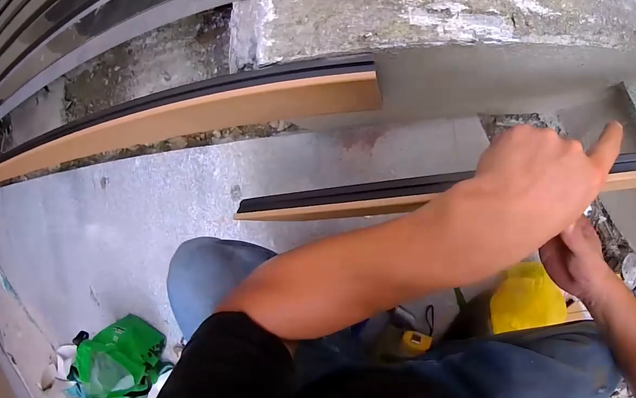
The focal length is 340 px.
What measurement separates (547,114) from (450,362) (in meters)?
0.617

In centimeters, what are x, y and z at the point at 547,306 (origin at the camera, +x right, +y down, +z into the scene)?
(45.6, 22.8, 54.3)

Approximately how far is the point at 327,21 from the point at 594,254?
0.362 m

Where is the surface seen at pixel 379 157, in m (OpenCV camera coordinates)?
(0.132, -0.089, 0.710)

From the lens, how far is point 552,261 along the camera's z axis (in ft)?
1.116

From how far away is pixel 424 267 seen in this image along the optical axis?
0.678ft

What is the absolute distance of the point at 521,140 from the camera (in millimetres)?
194

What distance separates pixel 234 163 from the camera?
2.641 ft

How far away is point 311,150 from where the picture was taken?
735 mm

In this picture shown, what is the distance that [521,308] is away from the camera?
589mm

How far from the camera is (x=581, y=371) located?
0.963 feet

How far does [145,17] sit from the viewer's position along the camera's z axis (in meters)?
0.379

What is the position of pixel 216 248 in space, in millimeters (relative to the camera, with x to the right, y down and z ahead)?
(-126, 60, 398)

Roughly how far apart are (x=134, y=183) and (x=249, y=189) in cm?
39.9

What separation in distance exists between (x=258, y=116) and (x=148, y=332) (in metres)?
0.743

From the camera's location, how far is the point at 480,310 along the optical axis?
670 mm

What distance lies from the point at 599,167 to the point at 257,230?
74.0 cm
